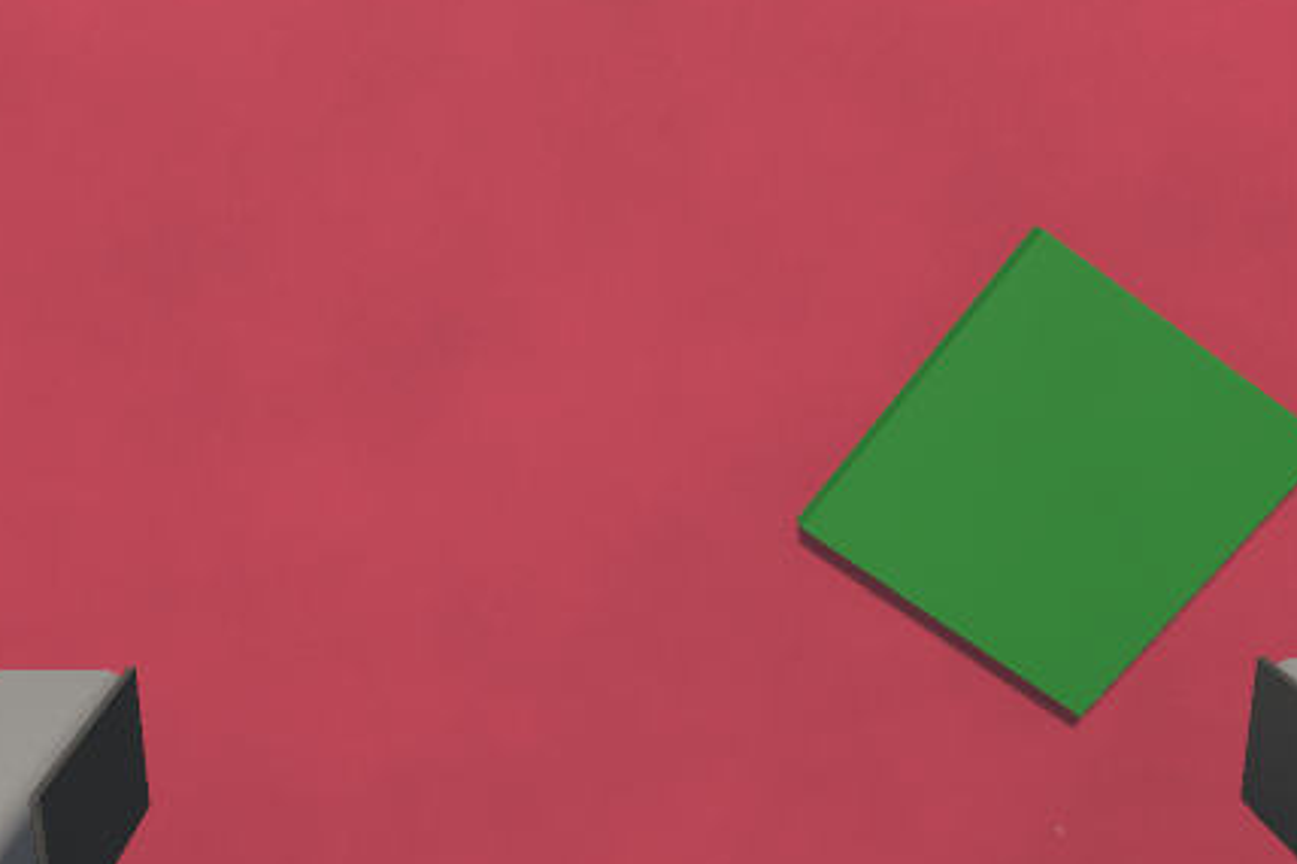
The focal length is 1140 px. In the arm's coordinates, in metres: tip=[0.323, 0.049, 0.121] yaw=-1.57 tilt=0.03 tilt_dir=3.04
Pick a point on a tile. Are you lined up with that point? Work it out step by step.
Tile: at (1062, 474)
Where the gripper would land: (644, 492)
Error right in the picture ≈ 0.054 m
Error up in the picture ≈ 0.003 m
Picture right, in the arm's axes = (cos(yaw), sin(yaw)) = (cos(-1.57), sin(-1.57)) = (0.001, -1.000)
Picture up, in the arm's axes = (-sin(yaw), cos(yaw)) = (1.000, 0.001)
Move = error right × picture right + error up × picture up = 0.054 × (0.001, -1.000) + 0.003 × (1.000, 0.001) = (0.003, -0.054) m
Goal = tip + move = (0.323, 0.049) + (0.003, -0.054) = (0.326, -0.005) m
Distance to move = √(0.003² + (-0.054)²) = 0.054 m
Lined up (within 0.02 m)? 0.054 ≥ 0.02, so no
